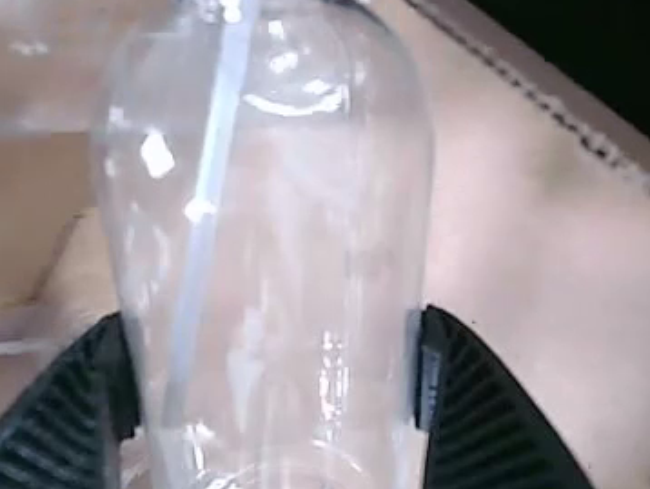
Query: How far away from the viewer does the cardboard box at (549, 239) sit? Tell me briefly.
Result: Roughly 16.2 cm from the viewpoint.
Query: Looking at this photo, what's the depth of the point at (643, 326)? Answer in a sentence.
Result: I'd say 15.6 cm.
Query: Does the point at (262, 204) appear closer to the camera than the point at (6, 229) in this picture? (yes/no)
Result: Yes
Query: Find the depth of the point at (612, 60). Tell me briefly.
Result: Approximately 14.9 cm.
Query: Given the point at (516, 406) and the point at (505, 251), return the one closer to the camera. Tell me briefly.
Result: Looks like the point at (516, 406).
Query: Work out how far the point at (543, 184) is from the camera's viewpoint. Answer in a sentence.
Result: It's about 16.0 cm away.
